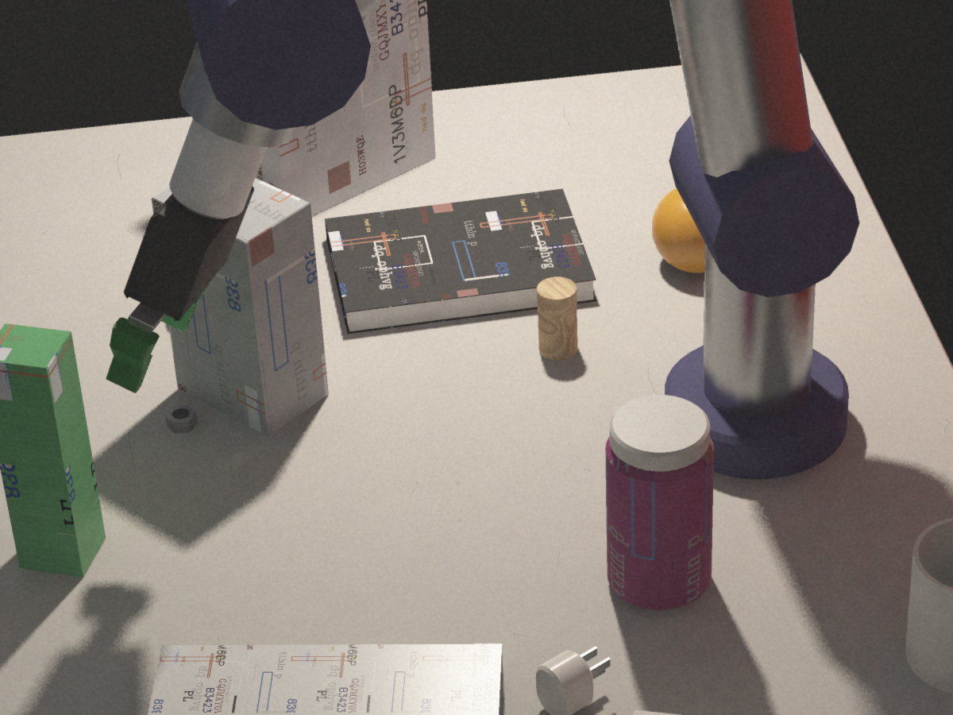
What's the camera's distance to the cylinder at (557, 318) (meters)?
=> ~1.84 m
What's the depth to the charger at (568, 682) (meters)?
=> ~1.55 m
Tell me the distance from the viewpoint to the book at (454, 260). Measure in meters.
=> ~1.94 m
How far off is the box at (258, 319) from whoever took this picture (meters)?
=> ~1.75 m
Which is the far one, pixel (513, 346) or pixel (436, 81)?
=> pixel (436, 81)
